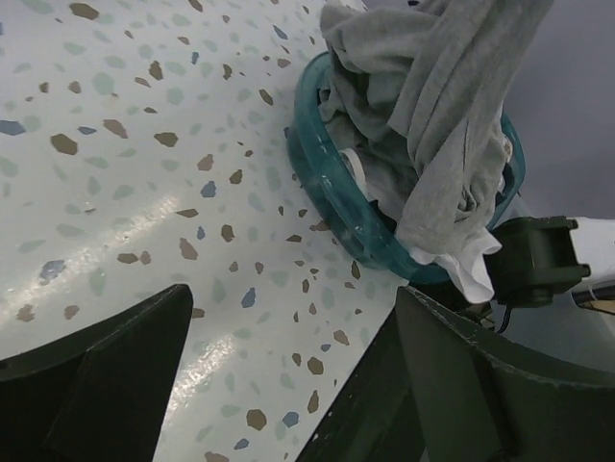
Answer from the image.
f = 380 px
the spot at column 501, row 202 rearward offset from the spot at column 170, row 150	12.3 centimetres
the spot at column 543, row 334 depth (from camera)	57.9 centimetres
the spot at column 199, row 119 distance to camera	35.2 centimetres
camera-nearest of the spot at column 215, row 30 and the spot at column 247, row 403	The spot at column 247, row 403
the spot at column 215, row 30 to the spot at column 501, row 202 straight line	38.0 centimetres
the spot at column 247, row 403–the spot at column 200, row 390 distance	4.1 centimetres
